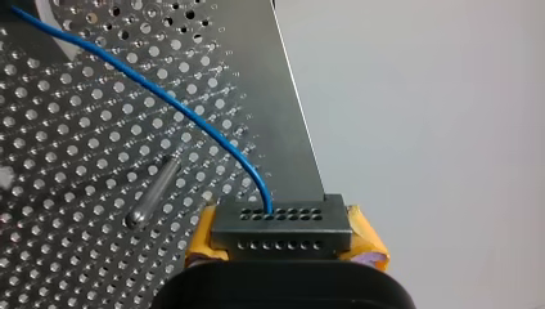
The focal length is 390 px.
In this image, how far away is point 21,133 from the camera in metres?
0.34

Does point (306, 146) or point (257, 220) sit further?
point (306, 146)

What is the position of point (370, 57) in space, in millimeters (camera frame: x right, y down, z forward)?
(102, -114, 411)

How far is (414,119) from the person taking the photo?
426 mm

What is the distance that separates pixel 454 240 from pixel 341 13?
0.29 meters

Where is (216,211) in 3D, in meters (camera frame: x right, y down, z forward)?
(-0.018, 0.015, 0.122)

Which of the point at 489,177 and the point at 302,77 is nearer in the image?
the point at 302,77

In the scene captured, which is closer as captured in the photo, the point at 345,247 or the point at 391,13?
the point at 345,247

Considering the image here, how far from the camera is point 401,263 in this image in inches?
18.04

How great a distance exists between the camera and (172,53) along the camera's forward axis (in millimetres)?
346

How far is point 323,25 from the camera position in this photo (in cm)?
39.7

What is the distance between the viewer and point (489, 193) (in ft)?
1.47

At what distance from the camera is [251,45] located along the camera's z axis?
353 mm

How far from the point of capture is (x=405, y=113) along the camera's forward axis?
42.4cm

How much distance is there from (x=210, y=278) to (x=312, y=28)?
14.12 inches

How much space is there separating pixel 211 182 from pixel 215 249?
10.47 inches

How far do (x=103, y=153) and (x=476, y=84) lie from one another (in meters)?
0.39
